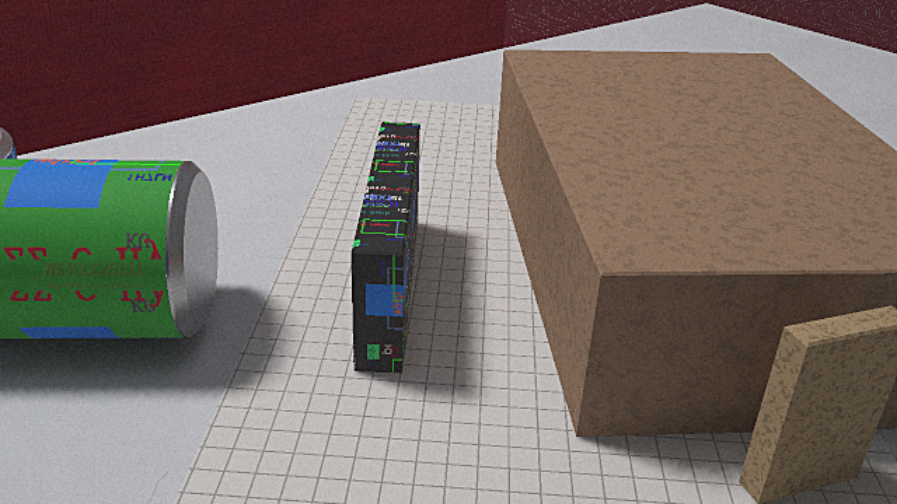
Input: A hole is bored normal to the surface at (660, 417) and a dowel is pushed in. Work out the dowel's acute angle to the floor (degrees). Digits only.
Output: 0
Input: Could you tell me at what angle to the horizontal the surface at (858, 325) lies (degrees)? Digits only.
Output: 2
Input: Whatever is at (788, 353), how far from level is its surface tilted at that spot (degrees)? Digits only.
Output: 90
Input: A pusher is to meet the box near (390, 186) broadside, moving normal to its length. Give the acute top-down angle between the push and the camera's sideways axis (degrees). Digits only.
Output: 0
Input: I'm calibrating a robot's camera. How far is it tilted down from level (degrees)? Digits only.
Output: 31
